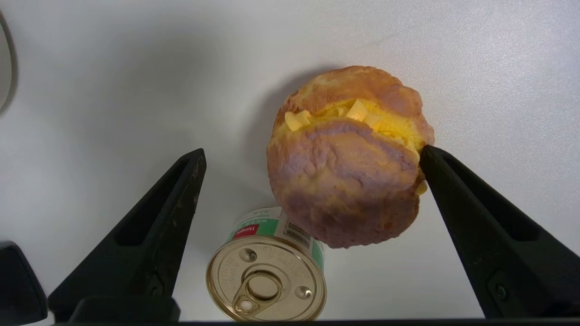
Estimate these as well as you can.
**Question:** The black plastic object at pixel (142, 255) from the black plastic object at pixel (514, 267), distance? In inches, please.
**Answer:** 3.6

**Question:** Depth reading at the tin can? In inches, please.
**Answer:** 6.2

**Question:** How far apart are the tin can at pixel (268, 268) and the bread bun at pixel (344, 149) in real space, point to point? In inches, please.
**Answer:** 3.4

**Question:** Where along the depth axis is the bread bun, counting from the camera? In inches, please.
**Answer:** 4.1

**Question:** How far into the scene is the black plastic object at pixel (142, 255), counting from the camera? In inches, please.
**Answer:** 2.8

